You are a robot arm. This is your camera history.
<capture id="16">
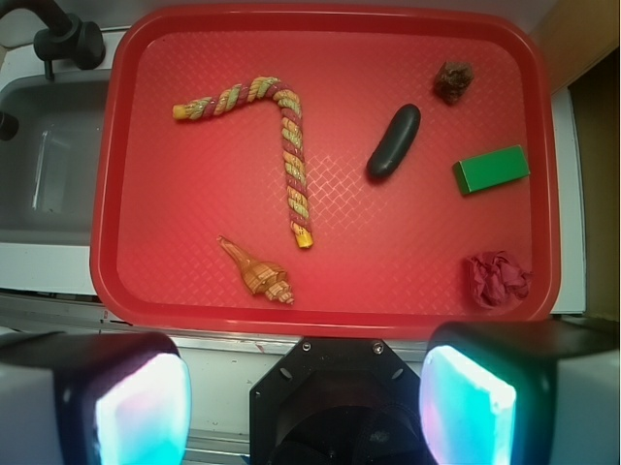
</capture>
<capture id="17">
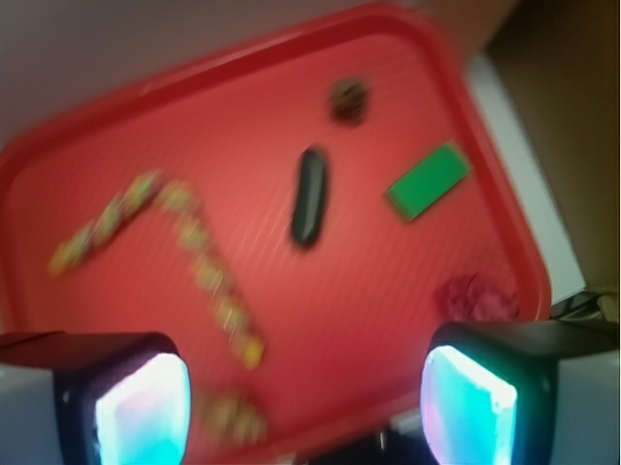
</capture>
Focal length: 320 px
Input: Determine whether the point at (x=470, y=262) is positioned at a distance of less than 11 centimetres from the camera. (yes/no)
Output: no
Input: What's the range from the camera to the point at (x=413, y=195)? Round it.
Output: About 24 centimetres.
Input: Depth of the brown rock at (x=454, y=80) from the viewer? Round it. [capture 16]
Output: Roughly 27 centimetres from the viewpoint.
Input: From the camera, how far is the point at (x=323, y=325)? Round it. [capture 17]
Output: Approximately 24 centimetres.
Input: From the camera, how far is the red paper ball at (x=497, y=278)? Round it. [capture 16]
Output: Looks like 25 centimetres.
